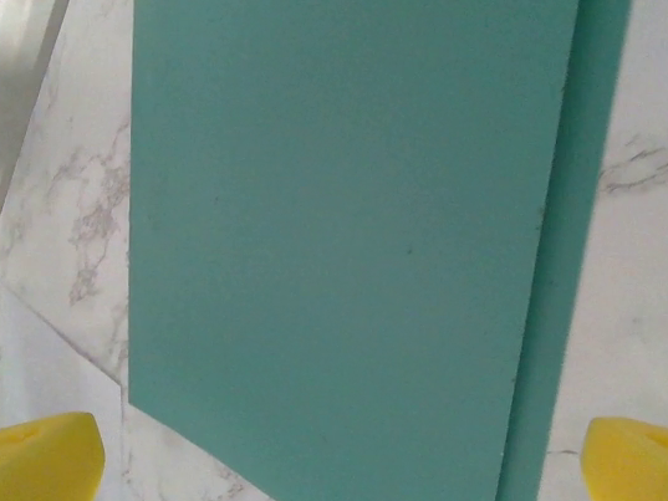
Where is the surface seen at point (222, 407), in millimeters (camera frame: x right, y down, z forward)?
(-61, 85, 265)

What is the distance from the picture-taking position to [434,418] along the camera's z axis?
18.2 cm

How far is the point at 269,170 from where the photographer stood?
22.6 cm

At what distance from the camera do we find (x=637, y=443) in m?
0.077

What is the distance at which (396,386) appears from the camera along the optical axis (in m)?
0.193

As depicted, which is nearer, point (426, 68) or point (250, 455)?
point (426, 68)

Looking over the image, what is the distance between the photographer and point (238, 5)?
22.5cm

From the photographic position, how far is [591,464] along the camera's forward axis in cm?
9.1

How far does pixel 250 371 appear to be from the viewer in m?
0.248

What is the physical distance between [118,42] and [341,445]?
0.936 ft

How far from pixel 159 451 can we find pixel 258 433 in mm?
117

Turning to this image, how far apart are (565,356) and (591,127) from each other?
0.226ft

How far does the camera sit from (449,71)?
0.167 meters

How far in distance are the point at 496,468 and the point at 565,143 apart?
109 mm

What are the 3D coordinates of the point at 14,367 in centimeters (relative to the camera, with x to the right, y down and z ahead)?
(-35.1, 12.9, 53.7)

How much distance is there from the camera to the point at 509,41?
152mm

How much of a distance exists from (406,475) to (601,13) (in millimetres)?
172

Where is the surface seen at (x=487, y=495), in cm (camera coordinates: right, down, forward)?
(5.3, 8.6, 16.9)

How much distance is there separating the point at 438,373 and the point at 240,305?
0.360 feet

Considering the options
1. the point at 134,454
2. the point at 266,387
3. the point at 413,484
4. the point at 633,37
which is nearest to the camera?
the point at 633,37

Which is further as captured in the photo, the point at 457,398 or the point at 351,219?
the point at 351,219

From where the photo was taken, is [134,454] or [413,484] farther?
[134,454]

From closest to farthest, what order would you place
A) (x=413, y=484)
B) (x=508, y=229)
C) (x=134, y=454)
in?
(x=508, y=229) → (x=413, y=484) → (x=134, y=454)
